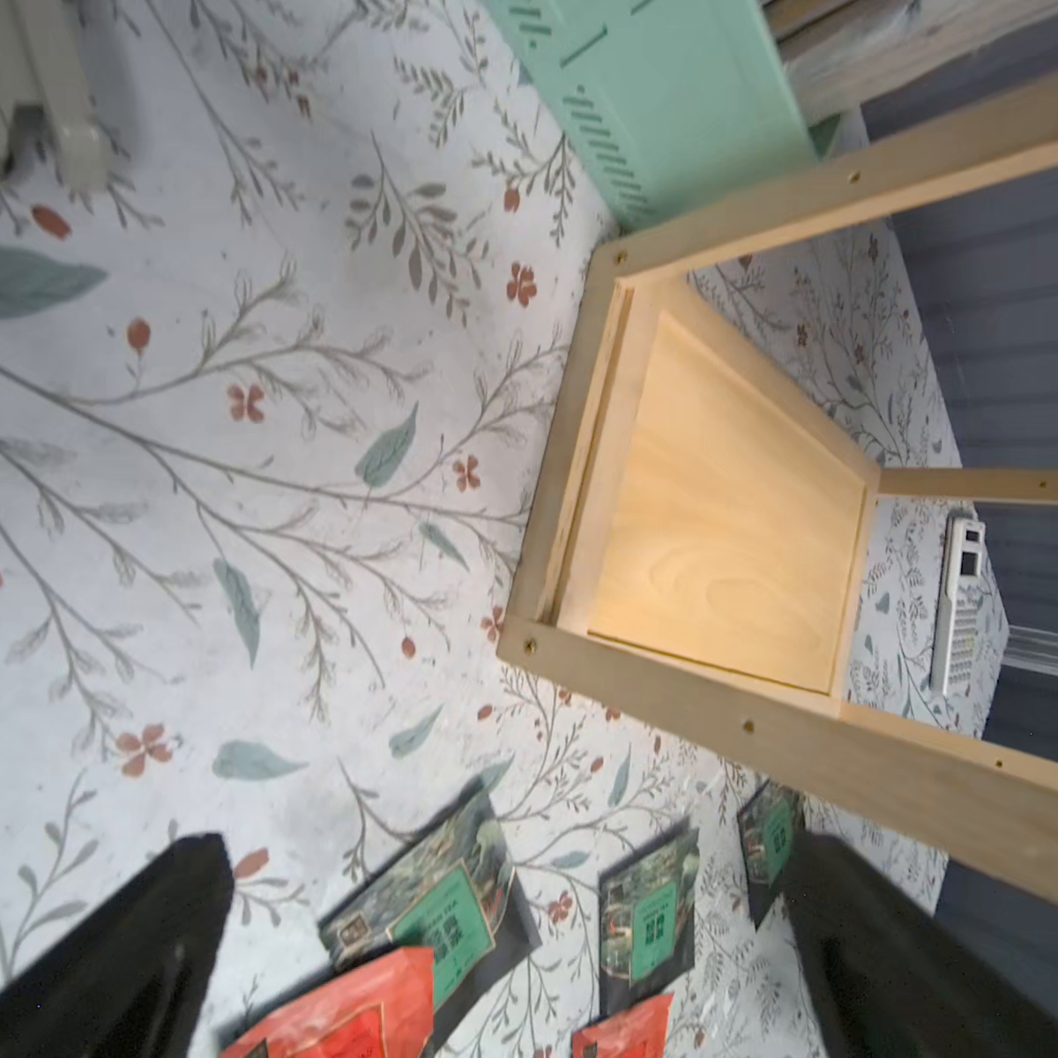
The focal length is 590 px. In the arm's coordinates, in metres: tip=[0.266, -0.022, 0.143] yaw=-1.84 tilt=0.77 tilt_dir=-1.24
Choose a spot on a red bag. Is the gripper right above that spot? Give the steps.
Red bag: at (368, 1016)
Going straight down, the gripper lands at: (257, 672)
Error right in the image ≈ 0.036 m
Error up in the image ≈ -0.132 m
Image right, in the arm's axes = (cos(yaw), sin(yaw)) = (cos(-1.84), sin(-1.84)) = (-0.266, -0.964)
Image up, in the arm's axes = (-sin(yaw), cos(yaw)) = (0.964, -0.266)
Move = error right * image right + error up * image up = 0.036 * (-0.266, -0.964) + (-0.132) * (0.964, -0.266) = (-0.137, 0.000) m
Goal = tip + move = (0.266, -0.022) + (-0.137, 0.000) = (0.129, -0.022) m
Length of the move = sqrt((-0.137)^2 + 0.000^2) = 0.137 m
Lined up (within 0.02 m)? 0.137 >= 0.02, so no
